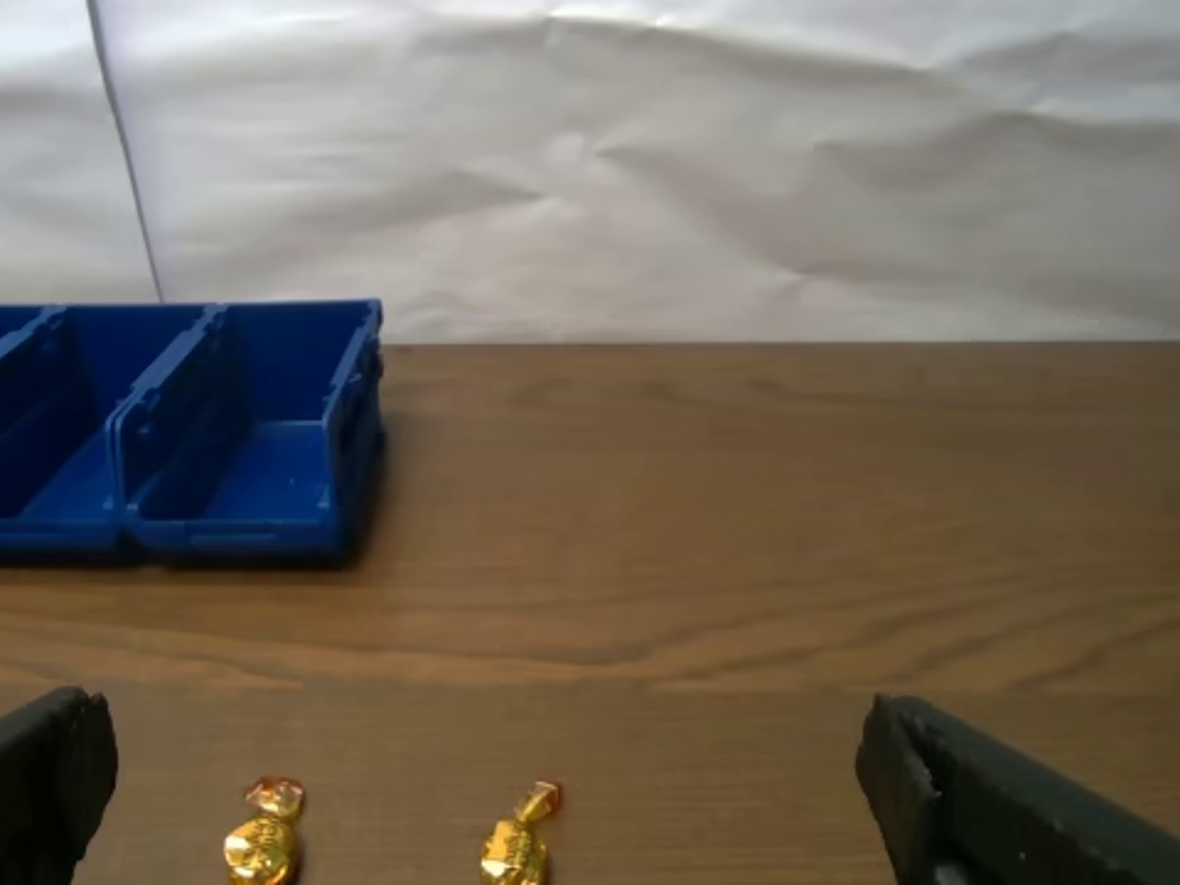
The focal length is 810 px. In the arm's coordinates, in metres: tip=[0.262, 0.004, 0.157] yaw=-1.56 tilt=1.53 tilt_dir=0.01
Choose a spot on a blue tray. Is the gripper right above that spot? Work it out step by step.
Blue tray: pixel (163, 428)
Spot straight below the gripper: below the image
Gap right in the image ≈ -0.163 m
Gap up in the image ≈ 0.255 m
Image right, in the arm's axes = (cos(yaw), sin(yaw)) = (cos(-1.56), sin(-1.56)) = (0.011, -1.000)
Image up, in the arm's axes = (-sin(yaw), cos(yaw)) = (1.000, 0.011)
Move = gap right × image right + gap up × image up = -0.163 × (0.011, -1.000) + 0.255 × (1.000, 0.011) = (0.253, 0.166) m
New position = tip + move = (0.262, 0.004) + (0.253, 0.166) = (0.515, 0.170) m
Length of the move = √(0.253² + 0.166²) = 0.303 m
Lined up (within 0.02 m)? 0.303 ≥ 0.02, so no
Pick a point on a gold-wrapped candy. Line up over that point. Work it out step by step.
Gold-wrapped candy: pixel (261, 844)
Spot straight below the gripper: below the image
Gap right in the image ≈ -0.082 m
Gap up in the image ≈ 0.087 m
Image right, in the arm's axes = (cos(yaw), sin(yaw)) = (cos(-1.56), sin(-1.56)) = (0.011, -1.000)
Image up, in the arm's axes = (-sin(yaw), cos(yaw)) = (1.000, 0.011)
Move = gap right × image right + gap up × image up = -0.082 × (0.011, -1.000) + 0.087 × (1.000, 0.011) = (0.086, 0.083) m
New position = tip + move = (0.262, 0.004) + (0.086, 0.083) = (0.348, 0.087) m
Length of the move = √(0.086² + 0.083²) = 0.120 m
Lined up before the move (within 0.02 m)? 0.120 ≥ 0.02, so no
